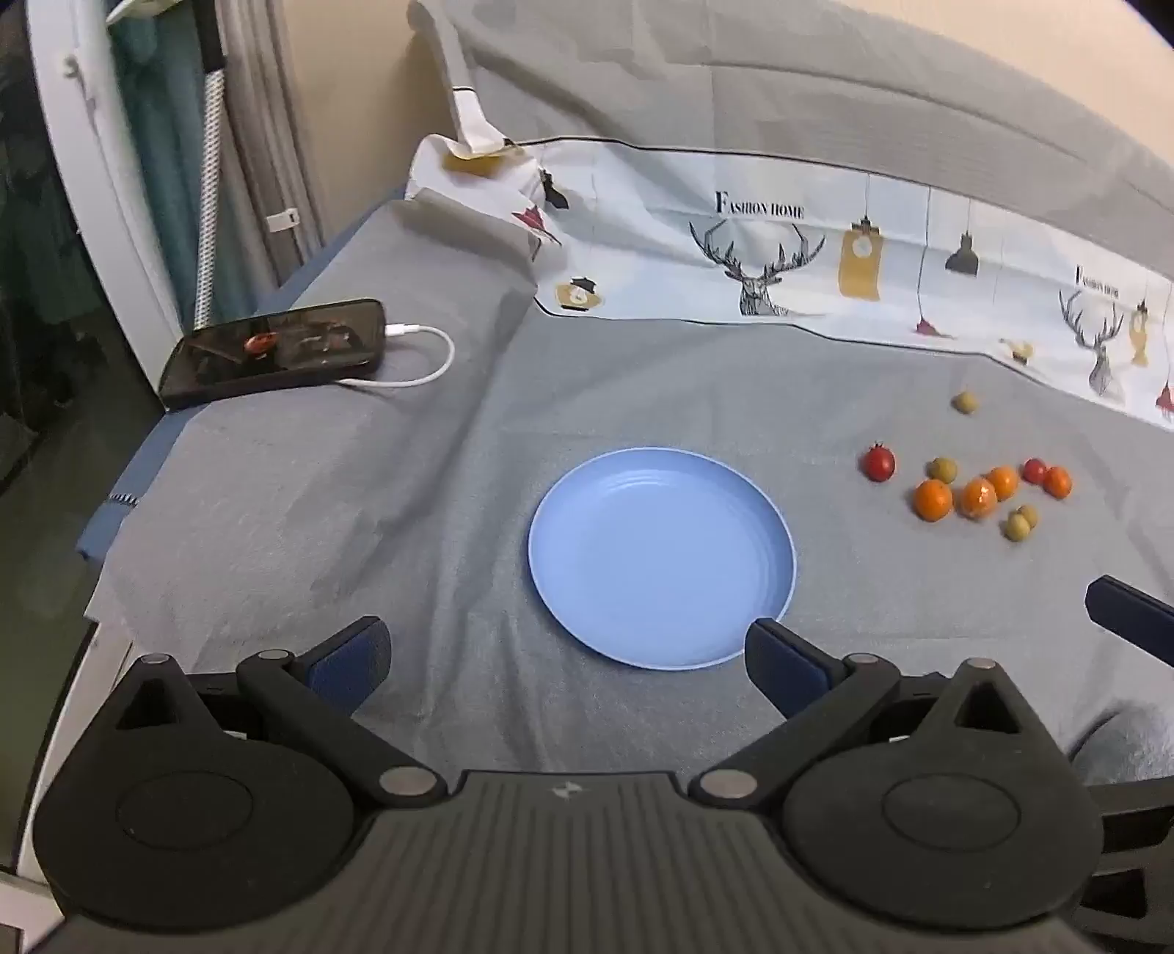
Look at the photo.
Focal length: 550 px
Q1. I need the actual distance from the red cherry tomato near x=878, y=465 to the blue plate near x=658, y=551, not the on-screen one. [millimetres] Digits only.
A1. 234

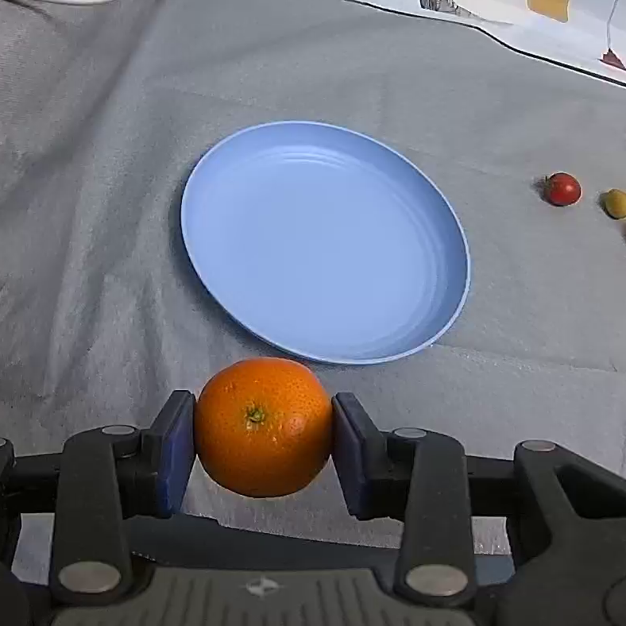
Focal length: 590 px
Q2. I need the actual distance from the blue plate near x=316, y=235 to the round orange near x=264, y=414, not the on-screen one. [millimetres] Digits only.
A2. 279

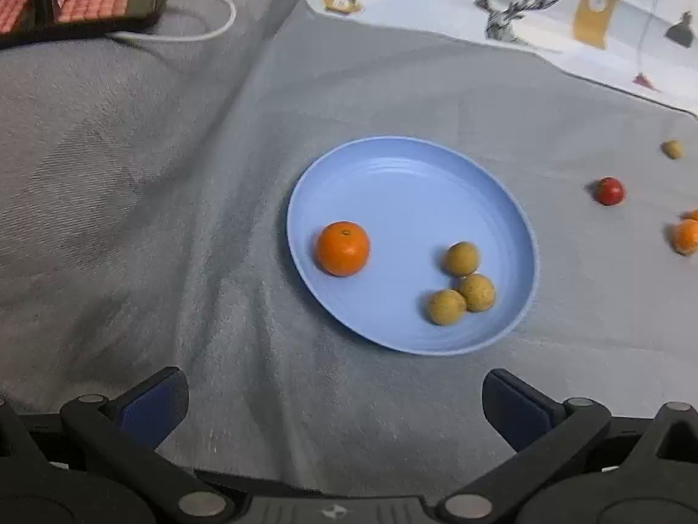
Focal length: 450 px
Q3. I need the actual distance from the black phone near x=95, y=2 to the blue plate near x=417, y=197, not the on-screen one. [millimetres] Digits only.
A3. 286

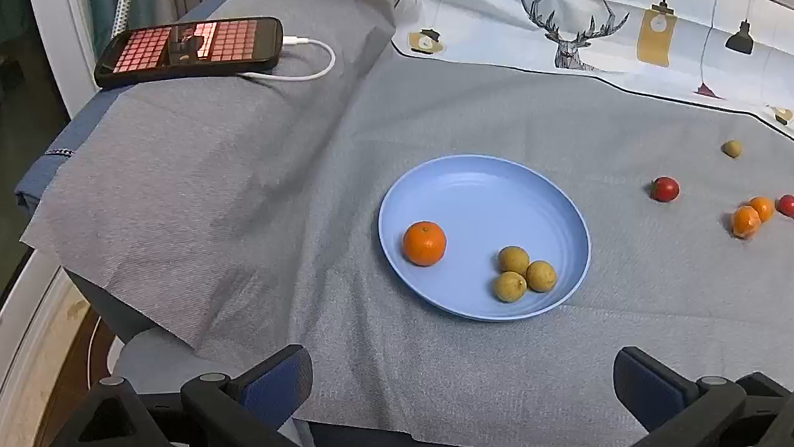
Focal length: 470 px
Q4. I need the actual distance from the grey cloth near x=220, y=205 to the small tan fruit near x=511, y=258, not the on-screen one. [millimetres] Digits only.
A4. 242

